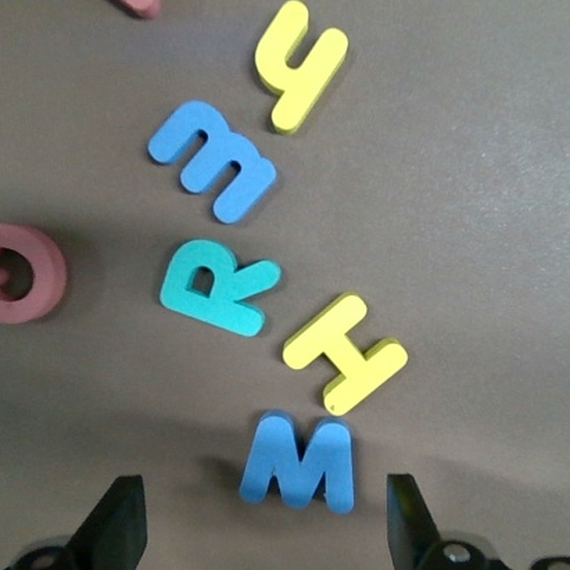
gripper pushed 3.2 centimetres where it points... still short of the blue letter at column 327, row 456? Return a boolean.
False
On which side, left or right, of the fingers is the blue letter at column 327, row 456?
Right.
